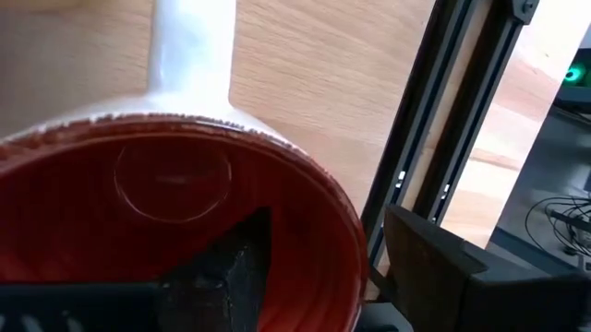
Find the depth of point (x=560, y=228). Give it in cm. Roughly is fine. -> 148
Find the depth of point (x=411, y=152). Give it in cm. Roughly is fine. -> 24
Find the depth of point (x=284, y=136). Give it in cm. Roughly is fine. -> 17
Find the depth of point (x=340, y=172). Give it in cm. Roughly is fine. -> 19
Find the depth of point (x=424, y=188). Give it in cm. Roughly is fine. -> 27
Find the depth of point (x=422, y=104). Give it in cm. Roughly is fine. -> 23
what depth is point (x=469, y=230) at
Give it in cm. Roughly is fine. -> 32
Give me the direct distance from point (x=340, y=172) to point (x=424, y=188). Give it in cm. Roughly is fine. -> 12
